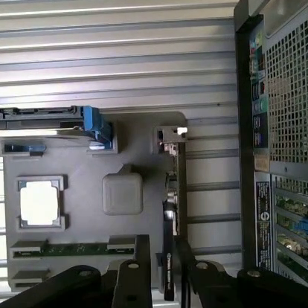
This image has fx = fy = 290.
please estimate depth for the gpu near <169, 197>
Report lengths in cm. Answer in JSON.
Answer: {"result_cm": 28.2}
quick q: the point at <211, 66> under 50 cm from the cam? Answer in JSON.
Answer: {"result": true}
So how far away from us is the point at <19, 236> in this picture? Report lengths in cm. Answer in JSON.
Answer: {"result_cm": 33.9}
